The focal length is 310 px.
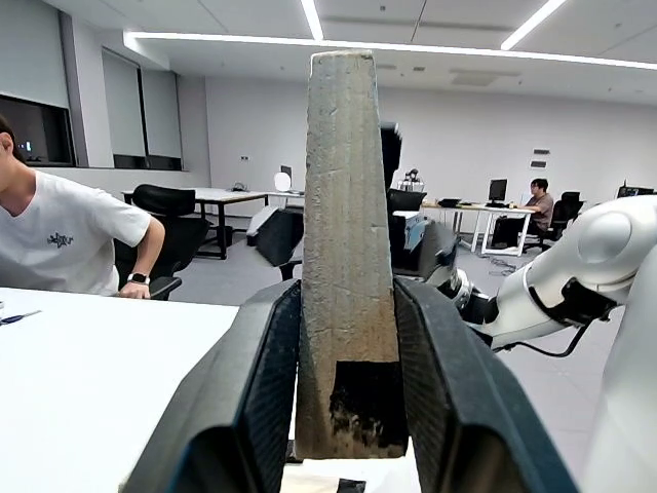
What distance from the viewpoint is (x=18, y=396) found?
0.414 meters

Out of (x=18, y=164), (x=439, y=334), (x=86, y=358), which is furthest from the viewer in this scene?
(x=18, y=164)

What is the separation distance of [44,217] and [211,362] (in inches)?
45.56

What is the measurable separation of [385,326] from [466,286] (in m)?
0.299

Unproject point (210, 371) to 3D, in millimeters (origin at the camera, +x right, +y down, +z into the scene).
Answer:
(-24, 20, 60)

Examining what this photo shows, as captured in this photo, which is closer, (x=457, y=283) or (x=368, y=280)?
(x=368, y=280)

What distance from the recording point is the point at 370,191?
4.13 inches

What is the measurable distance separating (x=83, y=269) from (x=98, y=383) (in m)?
0.668

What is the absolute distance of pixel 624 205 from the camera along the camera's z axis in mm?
259

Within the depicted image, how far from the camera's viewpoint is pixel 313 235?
101 millimetres

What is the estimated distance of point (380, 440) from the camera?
8.0cm

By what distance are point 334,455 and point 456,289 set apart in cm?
29.8

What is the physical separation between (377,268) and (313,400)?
0.041 metres

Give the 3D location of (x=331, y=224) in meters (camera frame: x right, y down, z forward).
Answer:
(-0.002, -0.014, 0.101)

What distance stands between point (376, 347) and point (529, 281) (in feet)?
1.004

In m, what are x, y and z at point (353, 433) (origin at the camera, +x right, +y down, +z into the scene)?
(0.004, 0.044, 0.081)

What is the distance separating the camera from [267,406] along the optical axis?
6.1cm

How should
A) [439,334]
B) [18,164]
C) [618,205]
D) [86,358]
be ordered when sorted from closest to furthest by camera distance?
[439,334] < [618,205] < [86,358] < [18,164]

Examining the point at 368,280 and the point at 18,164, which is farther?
the point at 18,164

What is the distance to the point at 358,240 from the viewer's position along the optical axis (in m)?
0.098

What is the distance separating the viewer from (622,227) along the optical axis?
252mm

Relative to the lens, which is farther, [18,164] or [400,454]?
[18,164]

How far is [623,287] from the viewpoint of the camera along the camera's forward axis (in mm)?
258
